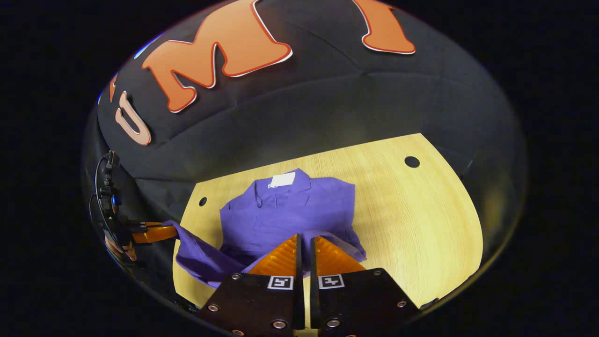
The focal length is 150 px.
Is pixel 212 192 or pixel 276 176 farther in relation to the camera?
pixel 212 192

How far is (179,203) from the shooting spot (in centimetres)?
68.5

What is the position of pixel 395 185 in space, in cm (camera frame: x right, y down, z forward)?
(27.0, 4.1, 36.5)

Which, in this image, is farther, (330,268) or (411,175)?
(411,175)

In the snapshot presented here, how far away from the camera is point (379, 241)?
10.78 inches

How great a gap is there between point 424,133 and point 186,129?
33.62 inches

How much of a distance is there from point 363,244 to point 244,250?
29.7 cm

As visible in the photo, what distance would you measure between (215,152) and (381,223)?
0.553 metres

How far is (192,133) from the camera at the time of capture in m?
0.357

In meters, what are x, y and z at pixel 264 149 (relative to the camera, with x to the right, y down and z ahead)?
(-0.117, -0.085, 0.475)

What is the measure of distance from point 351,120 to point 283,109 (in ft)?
0.640

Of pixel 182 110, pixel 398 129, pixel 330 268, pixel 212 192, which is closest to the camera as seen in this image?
pixel 330 268

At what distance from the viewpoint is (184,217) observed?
19.91 inches

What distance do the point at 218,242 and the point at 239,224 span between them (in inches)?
4.67

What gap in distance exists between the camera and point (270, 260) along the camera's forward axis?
0.092 meters

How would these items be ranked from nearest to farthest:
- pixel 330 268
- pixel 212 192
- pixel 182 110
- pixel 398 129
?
1. pixel 330 268
2. pixel 182 110
3. pixel 398 129
4. pixel 212 192

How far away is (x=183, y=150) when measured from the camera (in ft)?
1.360

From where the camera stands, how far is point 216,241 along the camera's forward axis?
0.388 m

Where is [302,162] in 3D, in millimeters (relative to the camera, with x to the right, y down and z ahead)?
(6, -42, 538)

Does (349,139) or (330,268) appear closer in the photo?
(330,268)

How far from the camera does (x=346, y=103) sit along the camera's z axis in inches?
13.06

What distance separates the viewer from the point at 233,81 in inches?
9.48

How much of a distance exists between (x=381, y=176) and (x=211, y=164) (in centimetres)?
60.1
